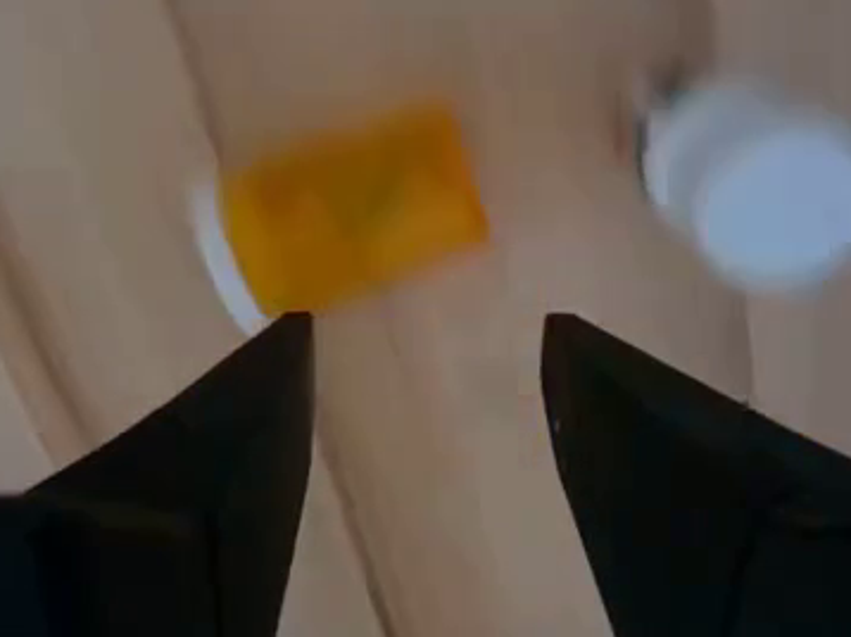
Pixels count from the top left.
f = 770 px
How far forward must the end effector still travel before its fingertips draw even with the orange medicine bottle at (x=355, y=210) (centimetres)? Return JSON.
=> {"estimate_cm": 8.8}
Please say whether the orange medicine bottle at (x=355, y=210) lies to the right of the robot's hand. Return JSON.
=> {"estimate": false}
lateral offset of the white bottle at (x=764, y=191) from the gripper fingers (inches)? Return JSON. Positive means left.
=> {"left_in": -2.7}
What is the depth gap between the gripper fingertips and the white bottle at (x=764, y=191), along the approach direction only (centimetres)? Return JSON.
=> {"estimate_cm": 5.0}
